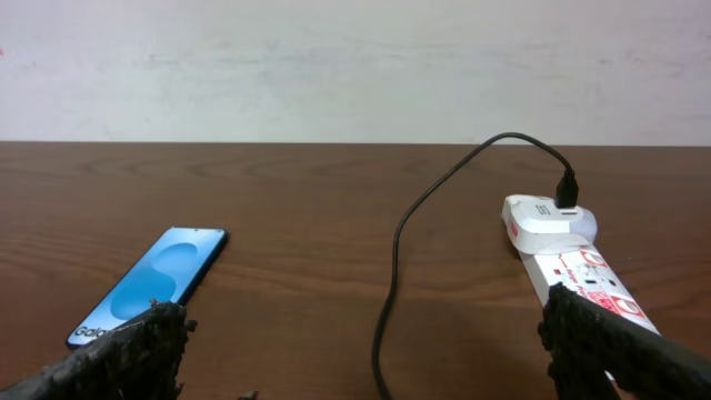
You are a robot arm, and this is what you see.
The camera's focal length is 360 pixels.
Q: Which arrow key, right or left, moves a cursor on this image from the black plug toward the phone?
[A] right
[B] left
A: B
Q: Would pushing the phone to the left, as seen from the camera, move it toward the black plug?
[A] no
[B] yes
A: A
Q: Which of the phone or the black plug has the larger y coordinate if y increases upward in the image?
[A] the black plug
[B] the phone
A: A
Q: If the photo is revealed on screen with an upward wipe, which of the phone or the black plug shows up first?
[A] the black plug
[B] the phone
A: B
